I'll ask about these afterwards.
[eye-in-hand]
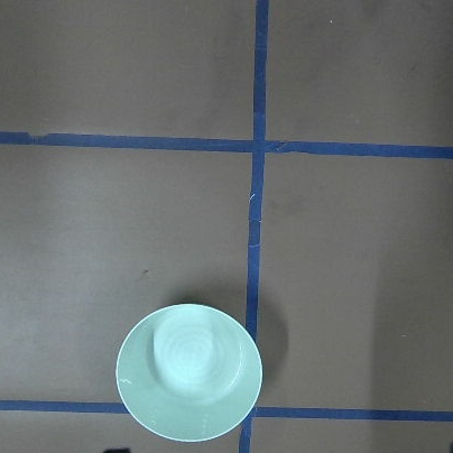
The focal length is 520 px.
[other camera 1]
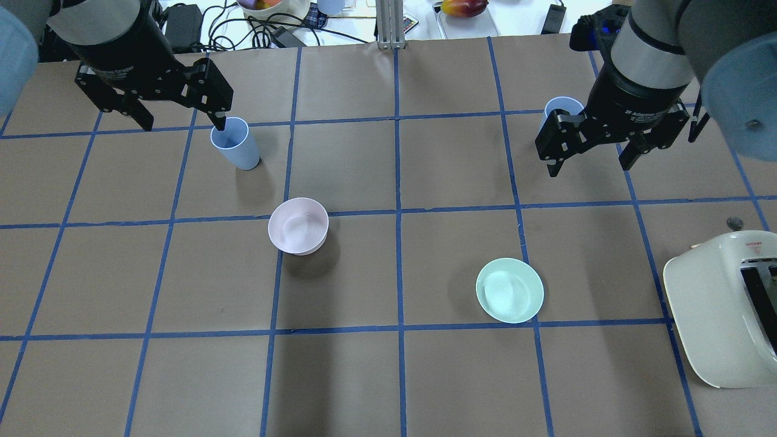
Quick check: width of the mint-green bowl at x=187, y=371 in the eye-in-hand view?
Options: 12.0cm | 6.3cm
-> 12.0cm
